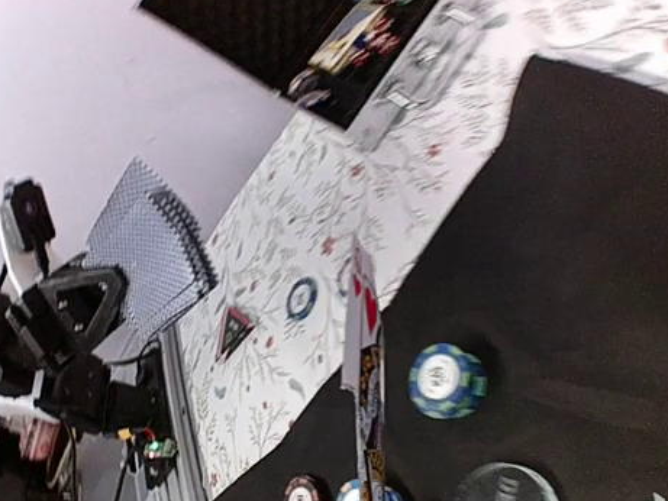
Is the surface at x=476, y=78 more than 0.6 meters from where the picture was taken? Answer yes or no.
No

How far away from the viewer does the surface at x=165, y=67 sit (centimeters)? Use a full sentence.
Seen from the camera, the surface at x=165, y=67 lies at a depth of 57.4 centimeters.

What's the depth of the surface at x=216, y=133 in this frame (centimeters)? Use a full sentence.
In camera coordinates, the surface at x=216, y=133 has a depth of 64.6 centimeters.

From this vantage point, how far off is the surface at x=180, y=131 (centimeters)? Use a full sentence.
Seen from the camera, the surface at x=180, y=131 lies at a depth of 62.7 centimeters.

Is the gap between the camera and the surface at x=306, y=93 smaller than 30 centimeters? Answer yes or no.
No

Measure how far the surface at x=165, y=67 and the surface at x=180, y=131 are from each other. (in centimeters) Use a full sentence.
The surface at x=165, y=67 and the surface at x=180, y=131 sit about 9.0 centimeters from each other.

